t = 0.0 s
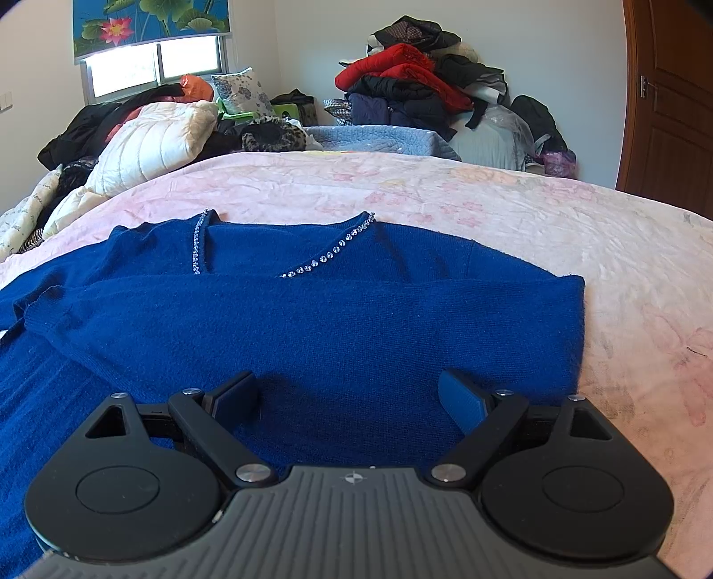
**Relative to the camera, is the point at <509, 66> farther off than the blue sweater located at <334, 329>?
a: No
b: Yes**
b: Yes

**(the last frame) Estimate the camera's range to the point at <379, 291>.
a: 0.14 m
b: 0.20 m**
b: 0.20 m

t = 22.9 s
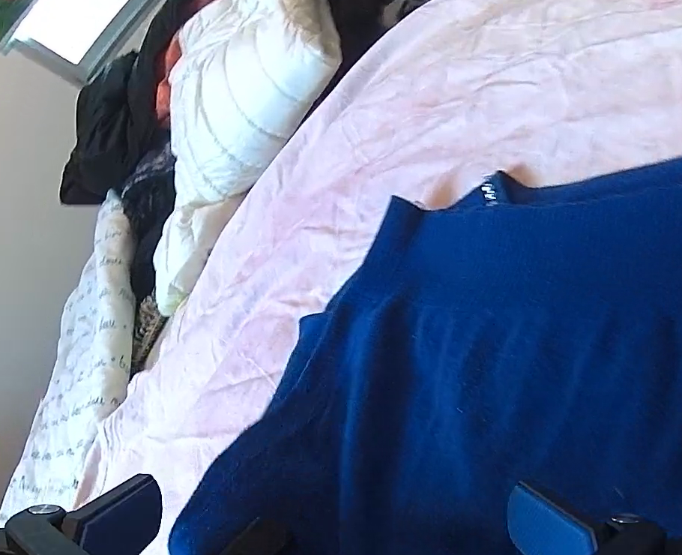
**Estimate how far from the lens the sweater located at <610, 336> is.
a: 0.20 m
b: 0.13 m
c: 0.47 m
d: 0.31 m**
a: 0.20 m

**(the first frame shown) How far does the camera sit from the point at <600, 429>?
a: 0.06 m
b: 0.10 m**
a: 0.06 m

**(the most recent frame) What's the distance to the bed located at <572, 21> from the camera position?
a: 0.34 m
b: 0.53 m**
a: 0.34 m

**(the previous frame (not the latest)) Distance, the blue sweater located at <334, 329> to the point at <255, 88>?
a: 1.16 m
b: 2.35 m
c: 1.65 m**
b: 2.35 m

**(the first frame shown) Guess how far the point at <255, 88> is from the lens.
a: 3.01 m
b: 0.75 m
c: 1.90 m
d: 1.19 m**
c: 1.90 m

